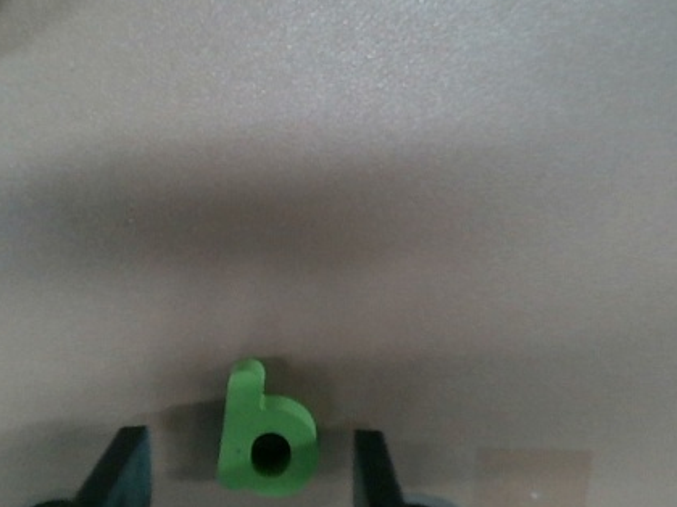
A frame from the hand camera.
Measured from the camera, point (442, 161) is 15 centimeters away.
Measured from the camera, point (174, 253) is 15 centimeters away.
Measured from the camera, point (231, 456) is 16 centimeters away.
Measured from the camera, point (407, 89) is 15 centimeters away.
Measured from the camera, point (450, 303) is 16 centimeters away.
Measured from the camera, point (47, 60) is 14 centimeters away.
